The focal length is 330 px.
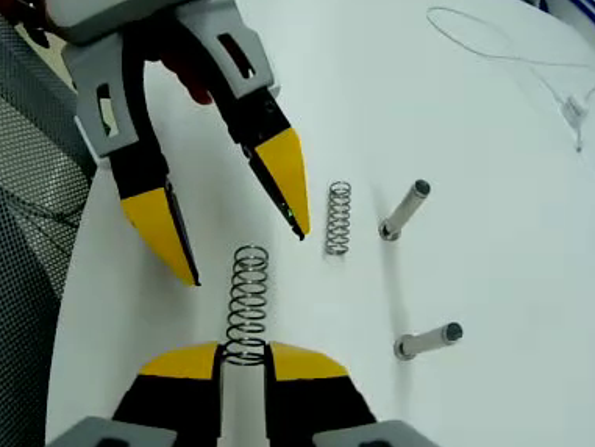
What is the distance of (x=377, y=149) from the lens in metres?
0.271

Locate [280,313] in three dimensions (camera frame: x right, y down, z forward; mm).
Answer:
(-10, 56, 200)

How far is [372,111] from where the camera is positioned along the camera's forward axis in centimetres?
29.2

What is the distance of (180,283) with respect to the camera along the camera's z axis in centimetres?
20.0

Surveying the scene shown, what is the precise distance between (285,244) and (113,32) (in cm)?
16.5

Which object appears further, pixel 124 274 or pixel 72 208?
pixel 72 208

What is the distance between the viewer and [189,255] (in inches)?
5.47

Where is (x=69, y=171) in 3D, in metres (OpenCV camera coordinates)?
(-0.192, -0.041, 0.229)

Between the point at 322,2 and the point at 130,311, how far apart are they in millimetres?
455

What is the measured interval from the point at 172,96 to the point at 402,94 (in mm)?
230

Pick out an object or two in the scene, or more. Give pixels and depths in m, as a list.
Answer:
- white bench (489, 83): 0.352 m

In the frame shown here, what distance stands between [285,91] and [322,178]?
0.103 metres

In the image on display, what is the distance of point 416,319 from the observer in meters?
0.207

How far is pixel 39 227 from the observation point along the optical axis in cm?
19.7

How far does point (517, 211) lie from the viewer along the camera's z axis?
26.0cm

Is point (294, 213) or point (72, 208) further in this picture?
point (72, 208)

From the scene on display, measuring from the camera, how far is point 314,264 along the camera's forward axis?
21.7cm

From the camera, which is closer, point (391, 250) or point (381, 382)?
point (381, 382)
